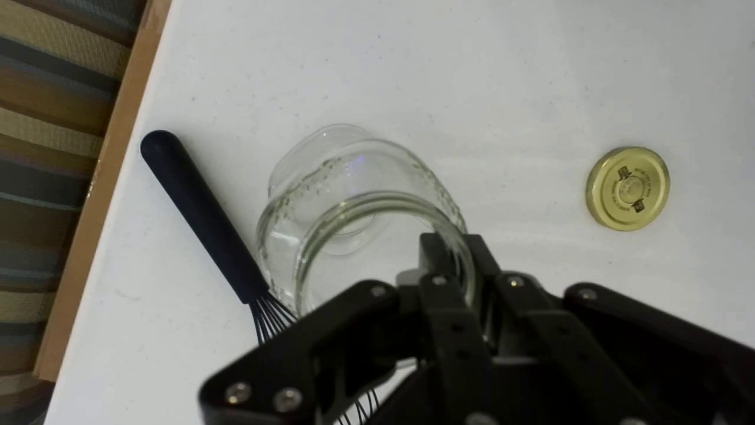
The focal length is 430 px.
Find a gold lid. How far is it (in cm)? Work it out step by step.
Pixel: (627, 180)
Endpoints: (628, 147), (628, 230)
Span in the image = 230 − 147 = 83 px
Actual span ≈ 6.4 cm
Distance from the camera = focal length × actual span / span in the image = 430 × 6.4 / 83 = 33.2 cm
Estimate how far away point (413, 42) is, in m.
0.294
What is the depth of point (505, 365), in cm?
9.4
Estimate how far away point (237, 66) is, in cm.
27.8
